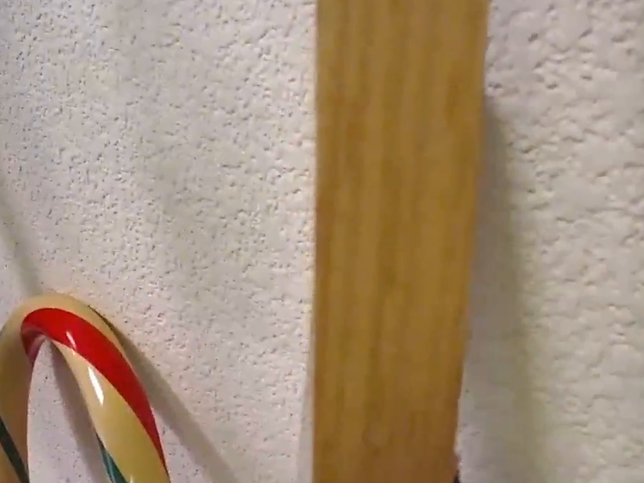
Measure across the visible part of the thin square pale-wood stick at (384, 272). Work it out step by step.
True size ≈ 2.2 cm
Edges: (314, 270), (471, 275)
Size in pixels = √((471 − 314)² + (275 − 270)²) = 157 px
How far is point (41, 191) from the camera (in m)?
0.310
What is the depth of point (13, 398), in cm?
38.6
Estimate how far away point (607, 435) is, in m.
0.162
